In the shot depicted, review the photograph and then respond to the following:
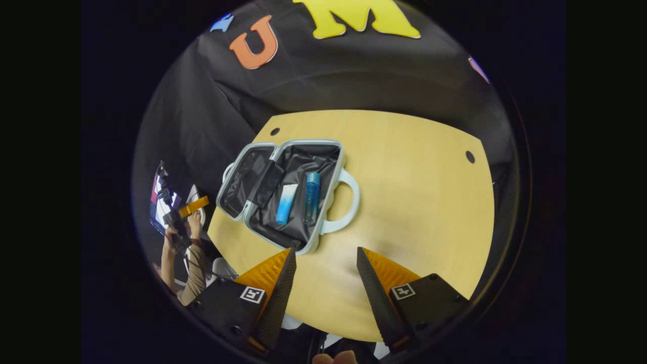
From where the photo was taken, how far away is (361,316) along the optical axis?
0.921 ft

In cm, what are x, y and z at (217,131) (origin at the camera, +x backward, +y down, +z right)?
(-57.1, -32.6, -45.2)

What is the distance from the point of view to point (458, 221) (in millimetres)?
280

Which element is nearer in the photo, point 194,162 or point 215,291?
point 215,291

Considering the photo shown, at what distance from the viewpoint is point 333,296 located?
331 millimetres

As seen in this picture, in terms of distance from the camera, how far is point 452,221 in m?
0.287

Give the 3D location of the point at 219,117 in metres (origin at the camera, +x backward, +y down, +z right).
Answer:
(-0.514, -0.372, -0.414)

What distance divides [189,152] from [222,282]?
0.817 meters

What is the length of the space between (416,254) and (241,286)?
1.138ft

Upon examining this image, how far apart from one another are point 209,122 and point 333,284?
0.787 m

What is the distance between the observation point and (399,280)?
93 mm

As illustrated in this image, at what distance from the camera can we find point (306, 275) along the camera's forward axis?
36.8cm

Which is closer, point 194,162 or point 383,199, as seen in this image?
point 383,199

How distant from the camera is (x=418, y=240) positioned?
0.308m

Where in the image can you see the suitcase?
[334,184]

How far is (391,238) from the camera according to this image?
333 millimetres

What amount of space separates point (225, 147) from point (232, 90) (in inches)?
12.36

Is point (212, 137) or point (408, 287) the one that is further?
point (212, 137)
